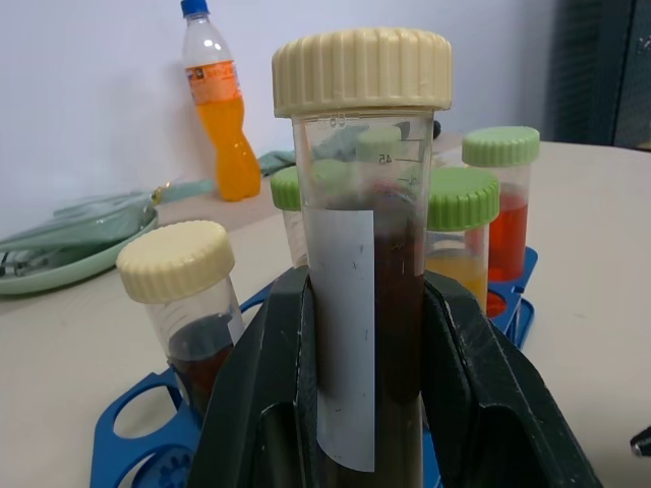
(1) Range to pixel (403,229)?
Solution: 7 cm
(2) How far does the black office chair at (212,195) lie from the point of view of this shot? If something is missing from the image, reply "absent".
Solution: absent
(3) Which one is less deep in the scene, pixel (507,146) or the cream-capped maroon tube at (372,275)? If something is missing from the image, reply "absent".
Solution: the cream-capped maroon tube at (372,275)
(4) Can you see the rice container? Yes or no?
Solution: no
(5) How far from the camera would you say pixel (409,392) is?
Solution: 8 cm
